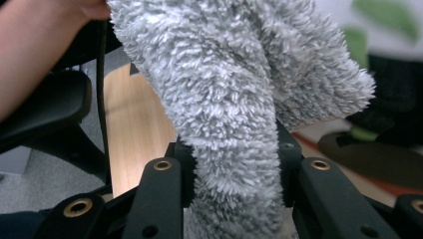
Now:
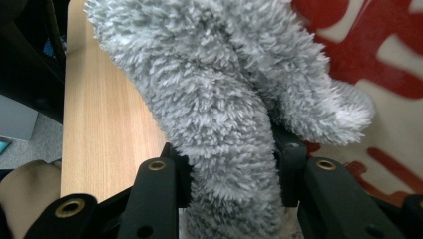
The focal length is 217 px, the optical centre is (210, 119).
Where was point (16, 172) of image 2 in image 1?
hidden
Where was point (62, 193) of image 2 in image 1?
hidden
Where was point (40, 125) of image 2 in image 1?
[34, 159]
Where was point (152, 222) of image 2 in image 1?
on the gripper
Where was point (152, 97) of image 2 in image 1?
moved
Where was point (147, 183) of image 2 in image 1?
on the gripper
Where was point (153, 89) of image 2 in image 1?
moved
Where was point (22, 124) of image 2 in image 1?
[16, 159]
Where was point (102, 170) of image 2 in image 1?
hidden
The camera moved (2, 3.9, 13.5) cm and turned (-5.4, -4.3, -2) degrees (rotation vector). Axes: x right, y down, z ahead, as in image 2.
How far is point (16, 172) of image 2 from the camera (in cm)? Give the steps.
Same point in image 1: hidden, so can't triangulate
Estimated depth ≈ 21.0 cm
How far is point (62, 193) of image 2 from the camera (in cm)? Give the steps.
Same point in image 1: hidden, so can't triangulate
Estimated depth ≈ 19.5 cm
